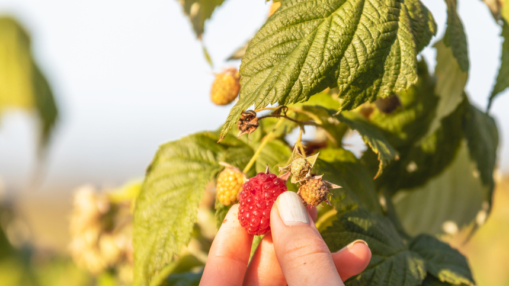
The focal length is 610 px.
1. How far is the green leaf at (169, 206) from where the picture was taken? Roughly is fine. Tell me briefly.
I'd estimate 24cm.
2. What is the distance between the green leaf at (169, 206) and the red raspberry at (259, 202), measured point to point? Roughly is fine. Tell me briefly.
About 5cm apart.
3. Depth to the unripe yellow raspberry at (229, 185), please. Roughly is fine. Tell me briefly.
23cm from the camera.
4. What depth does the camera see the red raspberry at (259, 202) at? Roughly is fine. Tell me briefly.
About 21cm.
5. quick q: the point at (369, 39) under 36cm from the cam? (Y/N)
Y.
